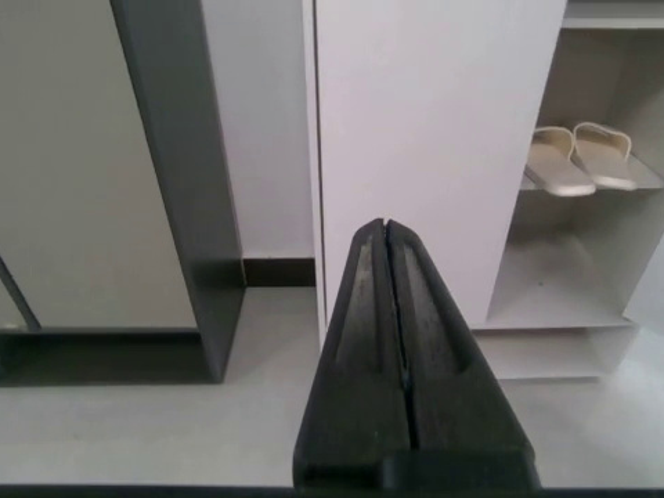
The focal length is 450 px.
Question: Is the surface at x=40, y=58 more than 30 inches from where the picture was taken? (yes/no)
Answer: No

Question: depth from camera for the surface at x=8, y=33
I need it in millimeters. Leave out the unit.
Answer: 435

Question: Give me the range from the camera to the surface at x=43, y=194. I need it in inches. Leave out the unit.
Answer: 21.2

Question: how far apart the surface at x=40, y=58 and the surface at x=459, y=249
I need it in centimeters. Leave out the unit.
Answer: 50.2

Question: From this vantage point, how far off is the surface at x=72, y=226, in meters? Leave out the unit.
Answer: 0.564

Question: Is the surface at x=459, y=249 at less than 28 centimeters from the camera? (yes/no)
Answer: No

